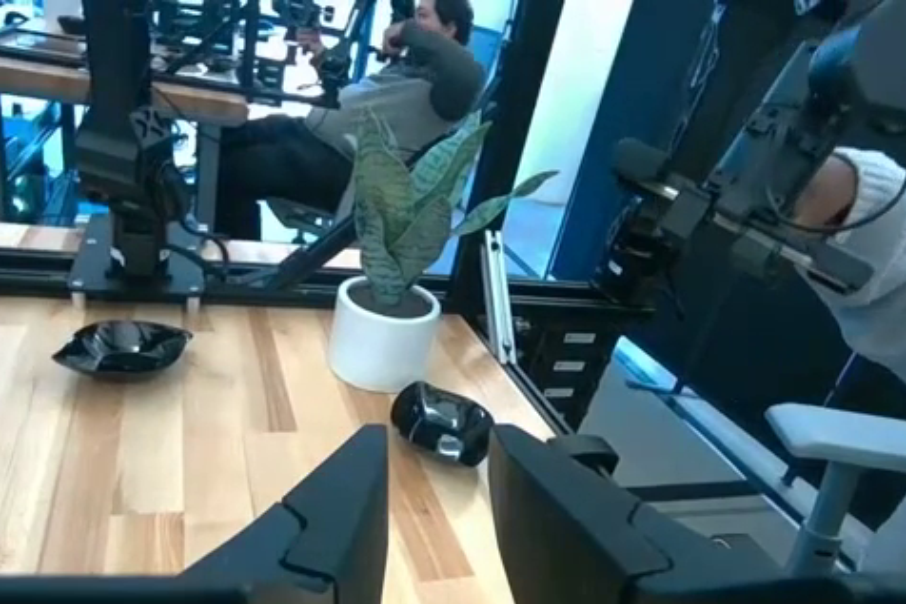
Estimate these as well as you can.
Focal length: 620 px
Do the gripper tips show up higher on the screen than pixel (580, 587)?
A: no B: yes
B
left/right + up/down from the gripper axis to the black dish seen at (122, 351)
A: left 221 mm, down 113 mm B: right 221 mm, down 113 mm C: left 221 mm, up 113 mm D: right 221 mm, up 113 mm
A
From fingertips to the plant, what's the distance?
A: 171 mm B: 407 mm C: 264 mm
B
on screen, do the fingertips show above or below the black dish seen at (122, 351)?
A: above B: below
B
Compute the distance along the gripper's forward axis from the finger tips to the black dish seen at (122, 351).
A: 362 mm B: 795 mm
A
